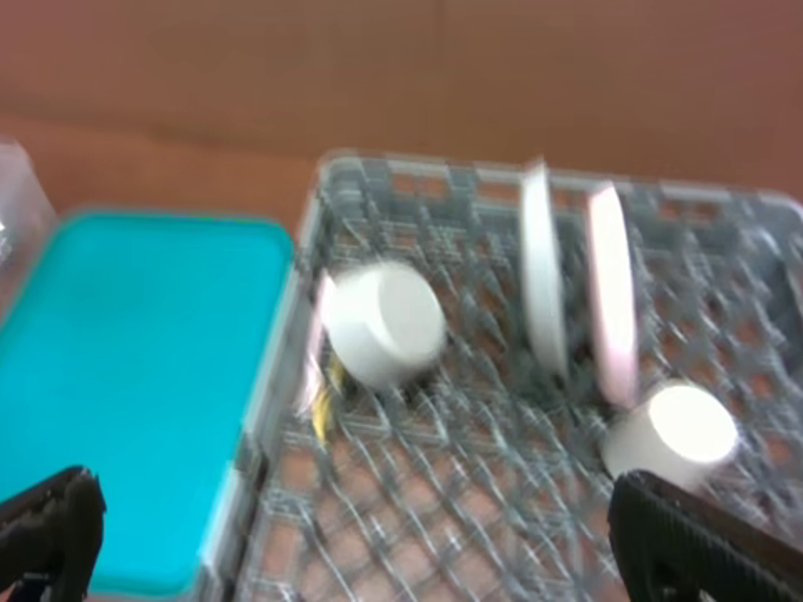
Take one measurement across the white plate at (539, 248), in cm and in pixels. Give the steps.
Actual size ≈ 16.1 cm
Endpoints: (533, 166), (547, 370)
Apparent size = √((547 − 533)² + (370 − 166)²) = 204 px
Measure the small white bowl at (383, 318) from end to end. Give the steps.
Actual size ≈ 10.6 cm
Endpoints: (366, 266), (404, 382)
Apparent size = √((404 − 366)² + (382 − 266)²) = 122 px
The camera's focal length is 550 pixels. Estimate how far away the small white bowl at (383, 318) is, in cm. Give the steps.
Depth = focal length × actual size / apparent size = 550 × 10.6 / 122 = 47.8 cm
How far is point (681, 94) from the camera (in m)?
0.566
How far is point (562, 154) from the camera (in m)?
0.659
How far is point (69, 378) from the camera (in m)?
0.562
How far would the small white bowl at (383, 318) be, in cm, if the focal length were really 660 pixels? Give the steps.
Depth = focal length × actual size / apparent size = 660 × 10.6 / 122 = 57.3 cm
